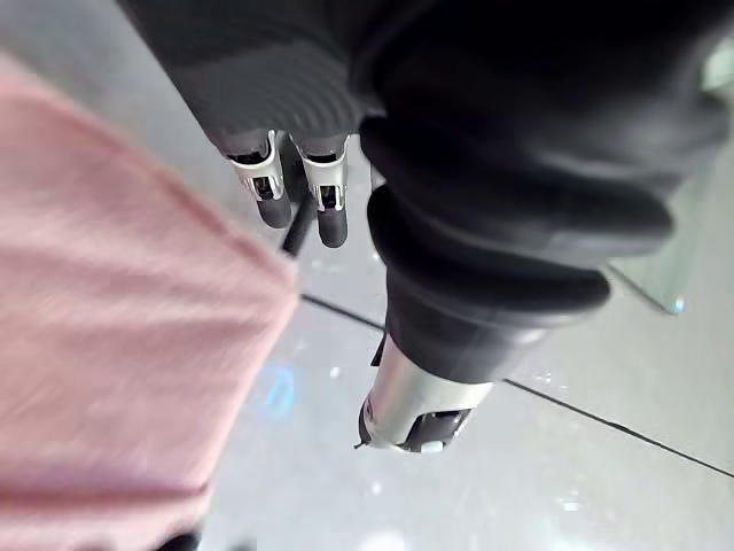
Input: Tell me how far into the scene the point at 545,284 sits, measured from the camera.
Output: The estimated depth of the point at 545,284 from the camera is 63 mm.
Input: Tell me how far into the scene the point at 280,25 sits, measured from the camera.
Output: The estimated depth of the point at 280,25 from the camera is 61 mm.
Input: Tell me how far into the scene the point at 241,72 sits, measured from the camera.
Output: The estimated depth of the point at 241,72 from the camera is 74 mm.
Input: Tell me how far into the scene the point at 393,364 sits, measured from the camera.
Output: The estimated depth of the point at 393,364 from the camera is 93 mm.
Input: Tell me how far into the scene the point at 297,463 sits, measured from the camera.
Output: The estimated depth of the point at 297,463 from the camera is 309 mm.
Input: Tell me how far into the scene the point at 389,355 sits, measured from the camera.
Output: The estimated depth of the point at 389,355 from the camera is 94 mm.
